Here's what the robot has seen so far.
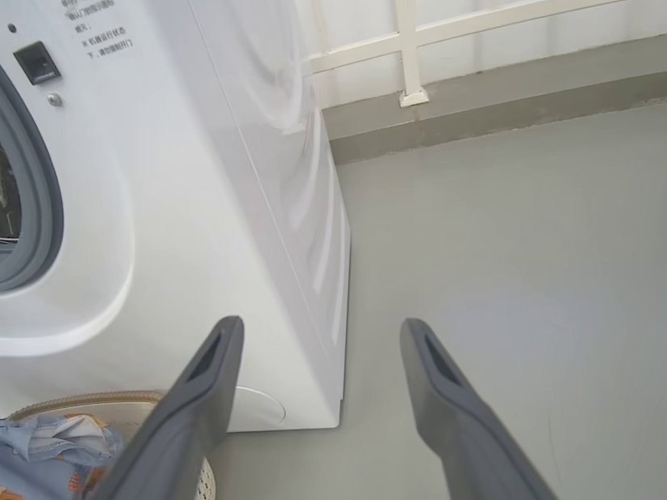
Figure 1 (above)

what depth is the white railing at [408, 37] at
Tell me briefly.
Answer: That's 91.1 centimetres.
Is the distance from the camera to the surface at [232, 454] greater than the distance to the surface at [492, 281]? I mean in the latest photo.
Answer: No
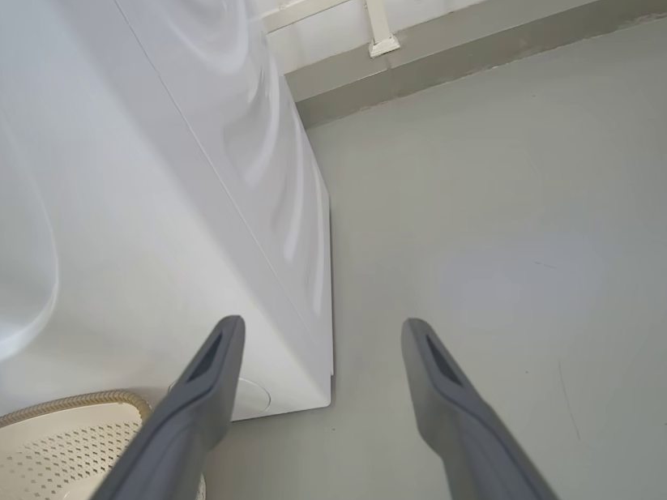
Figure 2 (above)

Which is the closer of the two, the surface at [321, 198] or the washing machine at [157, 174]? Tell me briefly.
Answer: That would be the washing machine at [157, 174].
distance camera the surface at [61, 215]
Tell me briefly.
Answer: Maybe 24.5 centimetres.
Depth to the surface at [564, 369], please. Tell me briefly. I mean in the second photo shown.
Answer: Depth: 38.9 centimetres.
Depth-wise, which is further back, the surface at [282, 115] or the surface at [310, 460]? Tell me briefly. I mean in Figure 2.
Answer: The surface at [282, 115] is deeper.
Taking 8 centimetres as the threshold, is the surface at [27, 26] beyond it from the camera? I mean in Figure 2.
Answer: Yes
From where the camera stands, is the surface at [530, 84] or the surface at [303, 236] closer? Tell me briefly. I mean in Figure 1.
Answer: That's the surface at [303, 236].
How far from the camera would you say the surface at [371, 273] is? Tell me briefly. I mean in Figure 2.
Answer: 55.8 centimetres or so.
